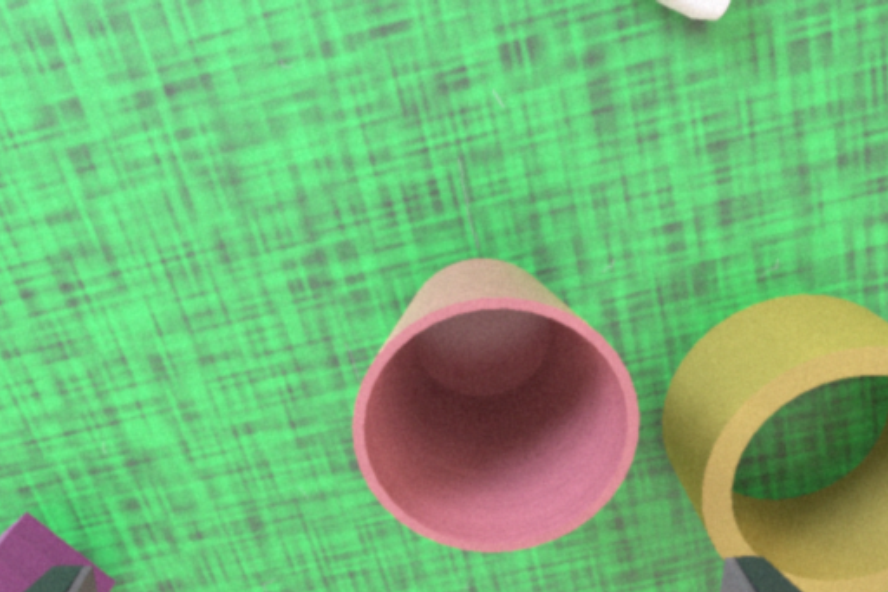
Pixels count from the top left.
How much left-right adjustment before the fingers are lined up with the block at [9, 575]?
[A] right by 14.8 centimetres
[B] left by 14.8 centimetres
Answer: B
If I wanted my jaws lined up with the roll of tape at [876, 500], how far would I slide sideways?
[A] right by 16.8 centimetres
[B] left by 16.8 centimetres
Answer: A
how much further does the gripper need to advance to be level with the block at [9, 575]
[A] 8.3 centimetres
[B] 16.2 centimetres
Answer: B
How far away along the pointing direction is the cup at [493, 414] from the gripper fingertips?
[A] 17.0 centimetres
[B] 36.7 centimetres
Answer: A
